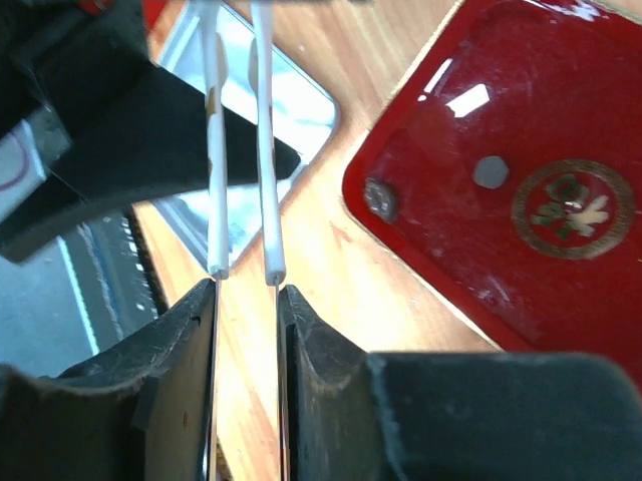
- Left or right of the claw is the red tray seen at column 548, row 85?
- Right, judging by the image.
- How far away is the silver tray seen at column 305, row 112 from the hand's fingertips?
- Approximately 8.3 in.
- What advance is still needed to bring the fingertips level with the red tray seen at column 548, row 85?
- 5.4 in.
